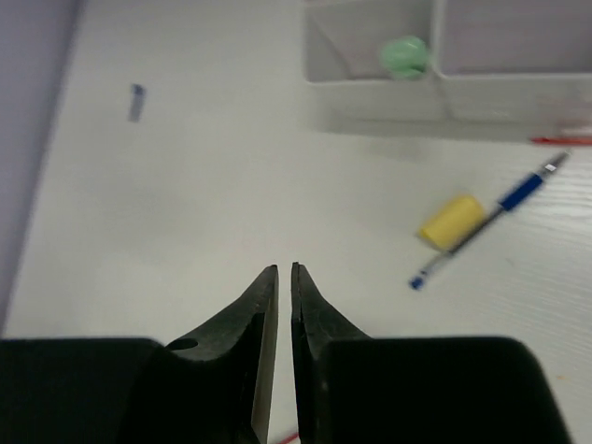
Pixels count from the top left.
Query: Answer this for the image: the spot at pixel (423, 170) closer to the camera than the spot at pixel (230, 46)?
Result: Yes
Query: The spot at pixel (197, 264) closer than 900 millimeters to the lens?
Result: Yes
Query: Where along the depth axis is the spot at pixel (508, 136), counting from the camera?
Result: 257 millimeters
